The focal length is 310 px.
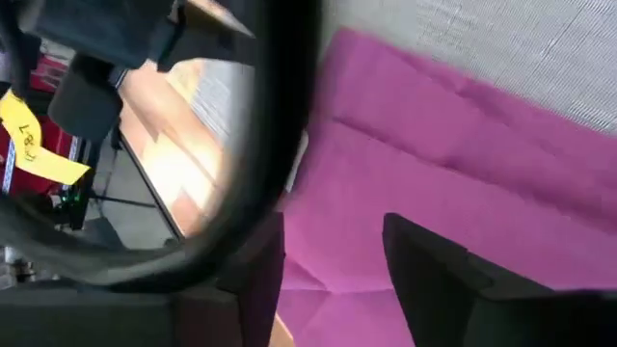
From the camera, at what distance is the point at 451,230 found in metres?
0.18

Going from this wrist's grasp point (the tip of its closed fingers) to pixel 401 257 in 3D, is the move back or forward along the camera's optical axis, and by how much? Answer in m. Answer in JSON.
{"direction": "back", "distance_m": 0.020}

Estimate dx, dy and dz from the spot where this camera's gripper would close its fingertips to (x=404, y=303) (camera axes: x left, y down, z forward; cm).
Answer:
(-1.8, 1.8, -2.1)

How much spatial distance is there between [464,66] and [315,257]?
169 mm

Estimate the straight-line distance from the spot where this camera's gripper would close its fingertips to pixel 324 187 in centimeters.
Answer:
13.9

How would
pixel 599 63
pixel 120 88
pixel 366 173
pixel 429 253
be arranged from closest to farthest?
pixel 429 253, pixel 599 63, pixel 366 173, pixel 120 88

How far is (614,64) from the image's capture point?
5.55 inches

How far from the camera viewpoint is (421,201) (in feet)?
0.64

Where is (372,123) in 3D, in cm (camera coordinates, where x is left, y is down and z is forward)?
(-4.8, -3.6, 22.2)

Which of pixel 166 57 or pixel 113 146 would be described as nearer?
pixel 166 57

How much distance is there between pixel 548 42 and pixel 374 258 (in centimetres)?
15.7

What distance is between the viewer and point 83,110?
167 millimetres

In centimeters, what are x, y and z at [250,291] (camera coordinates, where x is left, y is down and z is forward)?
(1.1, 2.3, 6.3)

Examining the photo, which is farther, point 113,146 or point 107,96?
point 113,146

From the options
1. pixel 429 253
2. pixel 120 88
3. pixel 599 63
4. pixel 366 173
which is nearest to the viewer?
pixel 429 253

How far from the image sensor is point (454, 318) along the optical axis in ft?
0.21

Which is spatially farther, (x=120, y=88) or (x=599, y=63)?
(x=120, y=88)

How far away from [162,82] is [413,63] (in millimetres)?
379

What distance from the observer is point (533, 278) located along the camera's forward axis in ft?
0.51

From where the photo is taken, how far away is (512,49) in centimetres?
16.7

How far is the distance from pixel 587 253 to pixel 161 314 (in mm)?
184

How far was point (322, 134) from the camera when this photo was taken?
0.25 m

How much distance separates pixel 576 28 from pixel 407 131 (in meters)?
0.10

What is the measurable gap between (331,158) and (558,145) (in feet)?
0.46

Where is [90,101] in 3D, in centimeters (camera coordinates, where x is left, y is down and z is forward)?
(11.6, -3.9, 16.7)

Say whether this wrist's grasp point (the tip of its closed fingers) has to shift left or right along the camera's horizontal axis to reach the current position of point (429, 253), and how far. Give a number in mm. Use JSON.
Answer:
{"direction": "right", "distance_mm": 19}

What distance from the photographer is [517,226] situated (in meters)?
0.16
